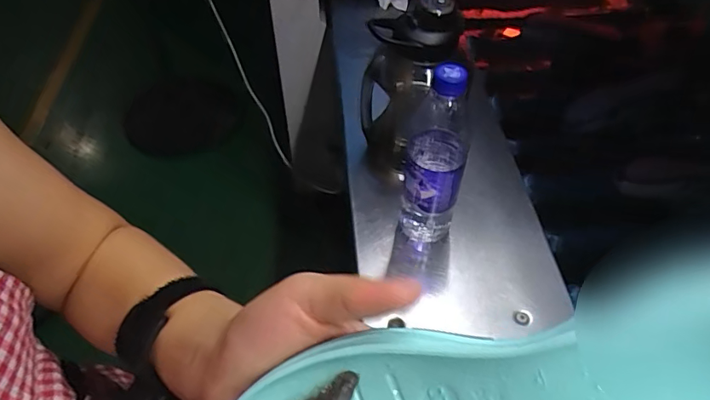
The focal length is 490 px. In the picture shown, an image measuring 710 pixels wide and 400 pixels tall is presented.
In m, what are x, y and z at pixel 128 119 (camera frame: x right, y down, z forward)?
(-1.068, -0.379, 2.298)

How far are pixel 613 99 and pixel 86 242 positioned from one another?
2.615 feet

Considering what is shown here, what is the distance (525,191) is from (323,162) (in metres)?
0.811

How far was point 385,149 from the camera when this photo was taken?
688 millimetres

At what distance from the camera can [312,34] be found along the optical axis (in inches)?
44.18

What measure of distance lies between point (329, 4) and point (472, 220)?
62.0 centimetres

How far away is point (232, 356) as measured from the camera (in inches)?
8.16

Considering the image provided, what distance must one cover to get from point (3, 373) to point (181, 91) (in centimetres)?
209.0

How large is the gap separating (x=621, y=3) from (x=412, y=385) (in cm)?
114.6

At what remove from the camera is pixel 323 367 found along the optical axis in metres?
0.194

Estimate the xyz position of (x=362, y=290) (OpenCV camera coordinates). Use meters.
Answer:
(0.003, 0.035, 0.187)

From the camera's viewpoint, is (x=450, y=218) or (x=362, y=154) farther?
(x=362, y=154)

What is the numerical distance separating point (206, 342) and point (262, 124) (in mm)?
1873

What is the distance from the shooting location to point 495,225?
62.4cm

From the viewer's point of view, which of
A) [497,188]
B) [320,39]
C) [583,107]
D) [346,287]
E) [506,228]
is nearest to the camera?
[346,287]

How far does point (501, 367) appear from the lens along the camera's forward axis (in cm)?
17.0

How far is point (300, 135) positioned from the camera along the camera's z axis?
140.4 centimetres

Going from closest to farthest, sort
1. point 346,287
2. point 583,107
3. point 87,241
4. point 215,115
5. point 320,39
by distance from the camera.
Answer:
point 346,287 < point 87,241 < point 583,107 < point 320,39 < point 215,115

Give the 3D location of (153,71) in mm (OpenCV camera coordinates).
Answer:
(-894, -569, 2168)

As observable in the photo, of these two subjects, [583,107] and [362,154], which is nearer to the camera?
[362,154]

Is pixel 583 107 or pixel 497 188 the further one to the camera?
pixel 583 107

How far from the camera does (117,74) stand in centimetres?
222.6

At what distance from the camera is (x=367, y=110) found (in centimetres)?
67.3
